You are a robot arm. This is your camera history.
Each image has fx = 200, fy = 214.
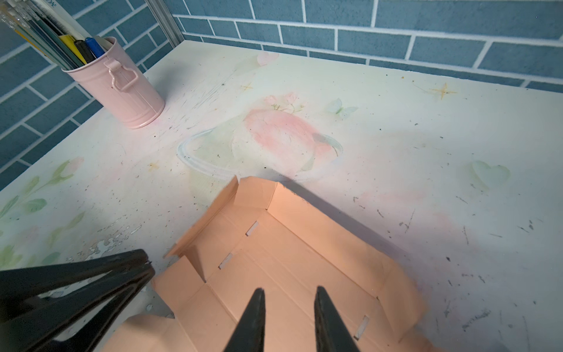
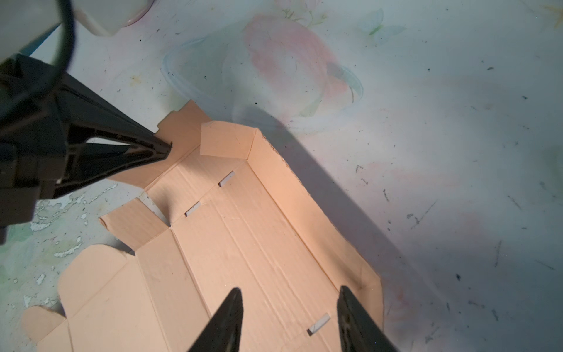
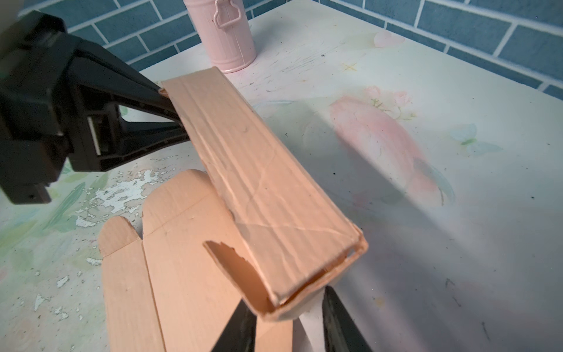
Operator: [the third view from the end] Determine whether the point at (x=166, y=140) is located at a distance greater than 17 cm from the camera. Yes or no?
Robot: Yes
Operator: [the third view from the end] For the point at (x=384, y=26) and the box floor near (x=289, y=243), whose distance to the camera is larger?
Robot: point at (x=384, y=26)
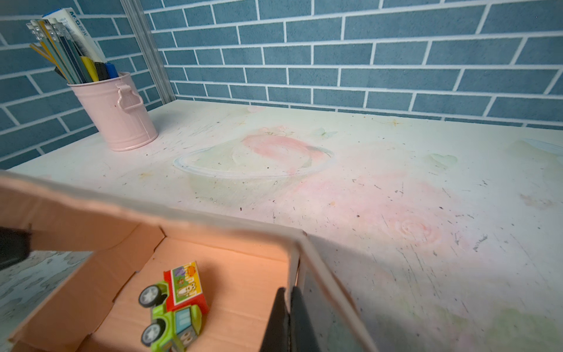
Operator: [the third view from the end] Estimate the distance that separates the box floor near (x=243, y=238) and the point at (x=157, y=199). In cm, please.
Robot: 10.3
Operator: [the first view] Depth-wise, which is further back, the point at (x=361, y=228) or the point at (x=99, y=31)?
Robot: point at (x=99, y=31)
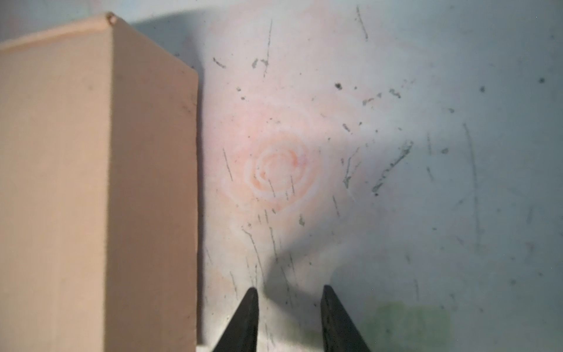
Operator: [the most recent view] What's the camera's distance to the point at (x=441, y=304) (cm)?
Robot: 8.7
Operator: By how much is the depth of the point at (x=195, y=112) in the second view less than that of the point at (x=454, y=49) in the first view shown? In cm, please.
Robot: 11.9
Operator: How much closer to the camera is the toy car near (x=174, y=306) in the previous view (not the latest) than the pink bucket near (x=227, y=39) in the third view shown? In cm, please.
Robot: 19.2
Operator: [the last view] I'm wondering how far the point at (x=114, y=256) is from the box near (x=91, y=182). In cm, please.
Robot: 2.8
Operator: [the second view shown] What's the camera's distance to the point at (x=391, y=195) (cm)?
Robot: 16.6
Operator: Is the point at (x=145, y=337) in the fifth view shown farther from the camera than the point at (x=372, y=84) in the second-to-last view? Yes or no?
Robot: No
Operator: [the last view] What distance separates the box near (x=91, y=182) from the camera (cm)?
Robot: 7.5
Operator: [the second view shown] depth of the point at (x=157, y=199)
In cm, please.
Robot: 20.6
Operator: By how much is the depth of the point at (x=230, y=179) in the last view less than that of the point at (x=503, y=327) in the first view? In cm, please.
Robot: 5.0
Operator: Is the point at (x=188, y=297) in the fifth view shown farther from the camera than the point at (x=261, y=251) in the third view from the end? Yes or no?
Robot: Yes
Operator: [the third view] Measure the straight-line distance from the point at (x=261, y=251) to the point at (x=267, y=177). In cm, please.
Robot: 3.4
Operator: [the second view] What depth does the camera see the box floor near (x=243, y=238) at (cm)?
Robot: 18.3
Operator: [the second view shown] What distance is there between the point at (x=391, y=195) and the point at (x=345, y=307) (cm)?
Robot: 11.3
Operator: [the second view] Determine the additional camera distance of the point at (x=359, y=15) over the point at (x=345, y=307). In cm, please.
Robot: 14.3
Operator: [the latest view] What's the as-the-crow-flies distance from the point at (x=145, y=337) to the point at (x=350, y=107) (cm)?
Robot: 13.4
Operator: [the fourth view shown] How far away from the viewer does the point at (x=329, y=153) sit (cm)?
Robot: 33.6
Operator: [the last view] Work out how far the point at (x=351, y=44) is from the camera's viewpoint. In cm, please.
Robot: 10.0
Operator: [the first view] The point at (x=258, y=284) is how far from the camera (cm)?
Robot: 21.1
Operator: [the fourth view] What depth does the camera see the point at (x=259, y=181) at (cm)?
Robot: 29.1
